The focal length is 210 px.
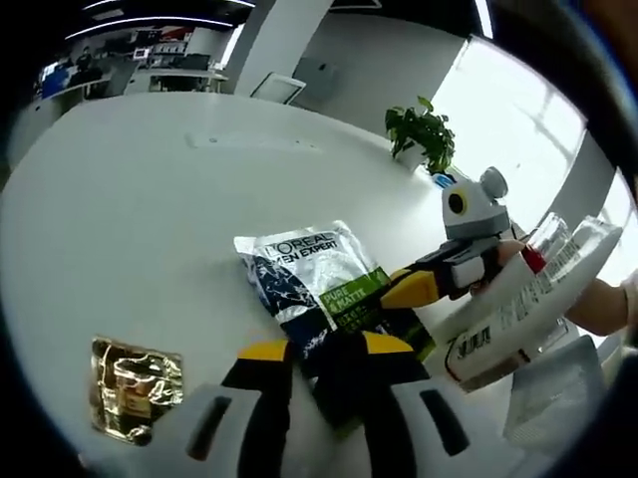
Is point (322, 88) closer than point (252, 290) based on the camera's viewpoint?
No

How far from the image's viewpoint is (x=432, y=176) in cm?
110.4

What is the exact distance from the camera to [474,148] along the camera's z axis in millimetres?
1705

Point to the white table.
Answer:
[130,189]

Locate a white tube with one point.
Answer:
(518,309)

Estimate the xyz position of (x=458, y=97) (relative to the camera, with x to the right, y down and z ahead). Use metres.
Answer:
(1.509, -1.590, 1.598)

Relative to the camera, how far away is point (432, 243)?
34.2cm

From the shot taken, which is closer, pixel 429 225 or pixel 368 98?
pixel 429 225

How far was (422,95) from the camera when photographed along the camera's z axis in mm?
1816

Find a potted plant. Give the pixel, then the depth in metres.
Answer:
[424,124], 0.712 metres

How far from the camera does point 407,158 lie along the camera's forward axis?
2.692 ft

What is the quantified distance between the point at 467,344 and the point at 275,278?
14.5cm

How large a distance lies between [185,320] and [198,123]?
38.6cm

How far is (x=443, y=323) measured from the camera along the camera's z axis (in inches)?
6.89

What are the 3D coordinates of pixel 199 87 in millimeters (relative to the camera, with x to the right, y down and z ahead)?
(-1702, -2082, 1951)

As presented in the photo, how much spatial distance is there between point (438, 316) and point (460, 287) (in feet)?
0.229

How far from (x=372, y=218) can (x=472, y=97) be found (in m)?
2.507

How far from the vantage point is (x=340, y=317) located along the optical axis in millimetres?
142

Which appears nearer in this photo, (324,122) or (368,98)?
(324,122)

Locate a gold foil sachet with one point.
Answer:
[135,383]

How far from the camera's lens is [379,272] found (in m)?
0.182
